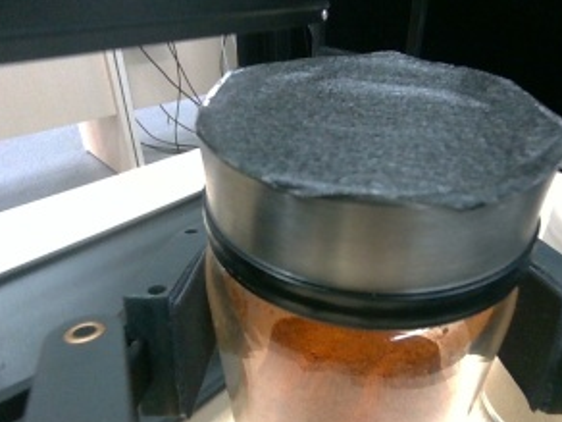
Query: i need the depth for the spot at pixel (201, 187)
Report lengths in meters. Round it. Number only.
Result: 0.50
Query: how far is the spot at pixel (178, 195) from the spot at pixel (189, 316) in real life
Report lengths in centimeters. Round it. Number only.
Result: 42
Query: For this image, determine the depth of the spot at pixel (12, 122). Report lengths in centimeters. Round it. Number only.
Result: 142
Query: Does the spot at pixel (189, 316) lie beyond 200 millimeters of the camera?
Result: No.
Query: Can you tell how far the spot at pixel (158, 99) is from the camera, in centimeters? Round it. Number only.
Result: 173
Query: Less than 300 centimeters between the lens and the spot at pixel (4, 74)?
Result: Yes.
